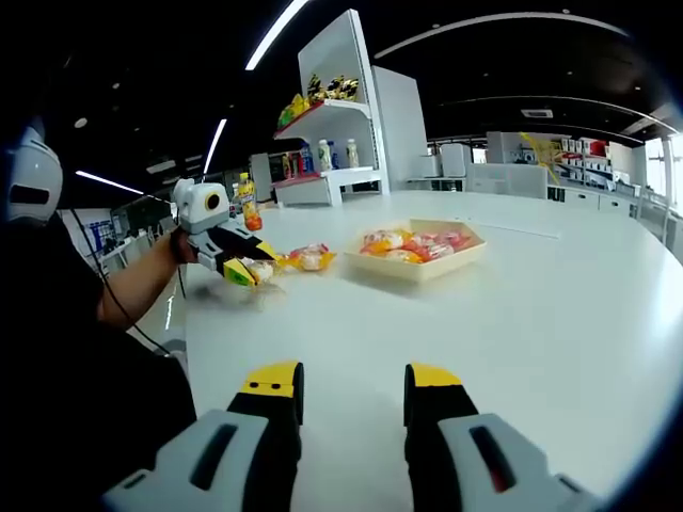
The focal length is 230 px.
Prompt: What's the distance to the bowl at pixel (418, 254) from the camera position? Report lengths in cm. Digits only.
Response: 28.0

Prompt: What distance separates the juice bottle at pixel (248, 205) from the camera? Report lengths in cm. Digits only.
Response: 73.1

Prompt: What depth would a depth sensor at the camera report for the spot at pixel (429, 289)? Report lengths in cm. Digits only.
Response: 24.5

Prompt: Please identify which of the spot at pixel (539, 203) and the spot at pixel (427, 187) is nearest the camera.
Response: spot at pixel (539, 203)

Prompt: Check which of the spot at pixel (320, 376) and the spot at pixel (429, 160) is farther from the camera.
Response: spot at pixel (429, 160)

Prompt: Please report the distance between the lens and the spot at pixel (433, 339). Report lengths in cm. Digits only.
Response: 16.9

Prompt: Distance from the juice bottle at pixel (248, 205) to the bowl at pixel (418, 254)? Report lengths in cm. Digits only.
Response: 66.5

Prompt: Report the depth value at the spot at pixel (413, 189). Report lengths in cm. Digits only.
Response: 281.5

